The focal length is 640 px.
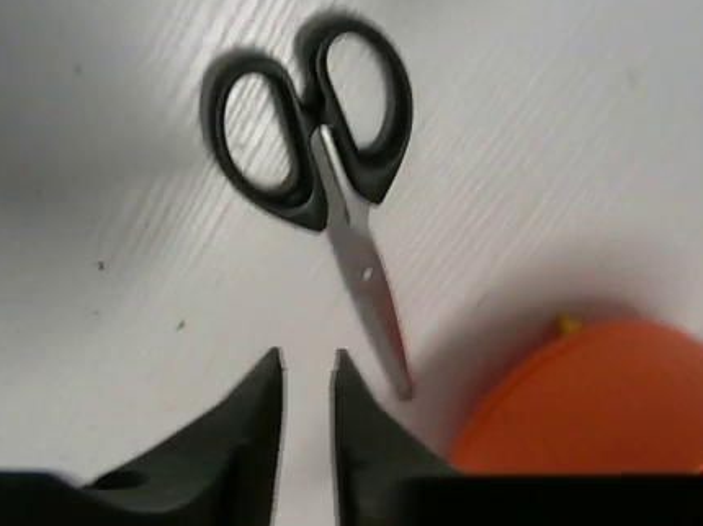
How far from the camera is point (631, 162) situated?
0.259 meters

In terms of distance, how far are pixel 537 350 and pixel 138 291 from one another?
0.176m

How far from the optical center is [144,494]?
6.6cm

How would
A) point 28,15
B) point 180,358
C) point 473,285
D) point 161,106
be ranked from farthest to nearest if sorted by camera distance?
1. point 473,285
2. point 180,358
3. point 161,106
4. point 28,15

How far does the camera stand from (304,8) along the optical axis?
0.616 ft

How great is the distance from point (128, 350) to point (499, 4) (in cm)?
16.8

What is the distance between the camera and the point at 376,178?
0.218 m

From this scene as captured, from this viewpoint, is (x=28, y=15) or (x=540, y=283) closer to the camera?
(x=28, y=15)

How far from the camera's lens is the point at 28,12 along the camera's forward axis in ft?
0.535

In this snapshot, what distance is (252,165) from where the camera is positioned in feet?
0.666

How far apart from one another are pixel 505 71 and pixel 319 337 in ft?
0.379

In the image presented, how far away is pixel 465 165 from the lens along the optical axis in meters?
0.232

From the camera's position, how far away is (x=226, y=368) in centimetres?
23.4

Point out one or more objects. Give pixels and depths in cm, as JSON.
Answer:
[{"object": "scissors", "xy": [339, 190], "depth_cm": 21.7}, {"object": "orange-red tub", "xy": [644, 414], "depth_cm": 22.4}]

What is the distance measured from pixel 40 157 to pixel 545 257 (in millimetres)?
191

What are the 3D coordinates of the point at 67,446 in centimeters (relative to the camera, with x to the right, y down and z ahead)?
(-10.2, 6.6, 22.4)

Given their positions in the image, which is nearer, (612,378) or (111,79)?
(111,79)

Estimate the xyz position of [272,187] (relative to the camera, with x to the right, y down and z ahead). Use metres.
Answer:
(-0.026, -0.025, 0.209)
